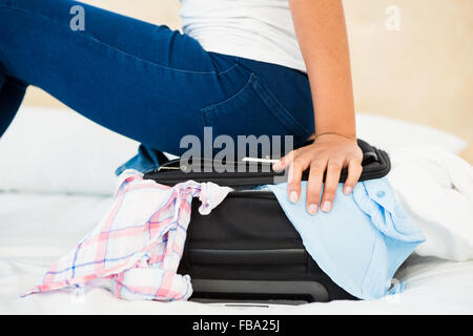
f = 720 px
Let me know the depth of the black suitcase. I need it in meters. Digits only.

1.139

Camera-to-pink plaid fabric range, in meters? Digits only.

1.113

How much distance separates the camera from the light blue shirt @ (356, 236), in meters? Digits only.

1.117

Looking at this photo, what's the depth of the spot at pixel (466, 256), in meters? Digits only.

1.207

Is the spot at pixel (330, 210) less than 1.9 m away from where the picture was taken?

Yes

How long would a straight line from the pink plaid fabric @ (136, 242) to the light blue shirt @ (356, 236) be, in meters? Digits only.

0.341

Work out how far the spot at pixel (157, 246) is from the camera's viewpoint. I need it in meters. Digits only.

1.132

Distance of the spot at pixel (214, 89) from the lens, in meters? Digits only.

1.225

